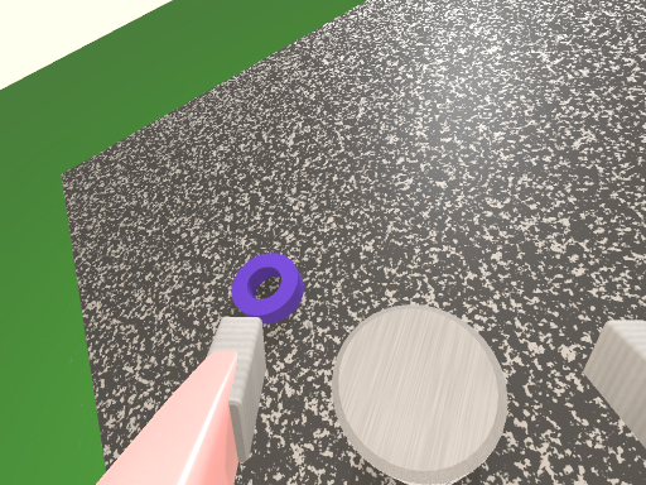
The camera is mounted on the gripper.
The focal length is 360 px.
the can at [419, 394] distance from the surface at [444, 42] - 0.494 m
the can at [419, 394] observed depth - 0.150 m
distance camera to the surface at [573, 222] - 0.295 m
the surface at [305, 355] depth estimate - 0.287 m
